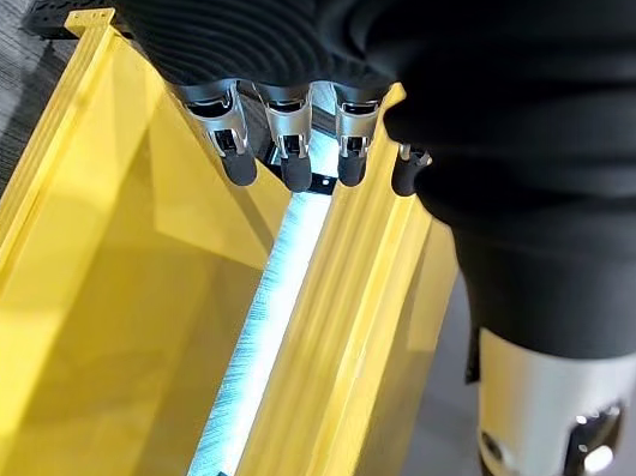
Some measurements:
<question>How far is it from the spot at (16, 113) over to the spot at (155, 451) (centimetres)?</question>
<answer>~51.8 centimetres</answer>
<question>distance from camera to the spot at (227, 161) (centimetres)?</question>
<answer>Its depth is about 16.1 centimetres.</answer>
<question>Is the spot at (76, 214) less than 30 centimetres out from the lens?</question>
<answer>No</answer>
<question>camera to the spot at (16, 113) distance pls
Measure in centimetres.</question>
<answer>Roughly 53.0 centimetres from the viewpoint.</answer>
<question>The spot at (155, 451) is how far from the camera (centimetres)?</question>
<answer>Roughly 53.5 centimetres.</answer>
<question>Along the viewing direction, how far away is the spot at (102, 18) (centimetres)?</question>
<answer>It's 41.3 centimetres away.</answer>
